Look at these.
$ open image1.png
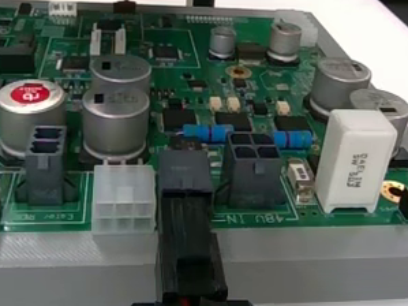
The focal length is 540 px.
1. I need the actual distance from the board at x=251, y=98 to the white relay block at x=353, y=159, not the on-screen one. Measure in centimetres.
5.9
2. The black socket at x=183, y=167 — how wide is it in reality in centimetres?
1.2
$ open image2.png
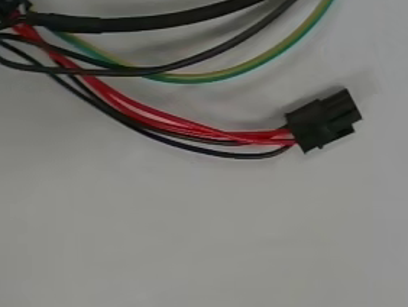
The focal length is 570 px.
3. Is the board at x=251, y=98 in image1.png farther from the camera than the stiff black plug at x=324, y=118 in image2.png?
No
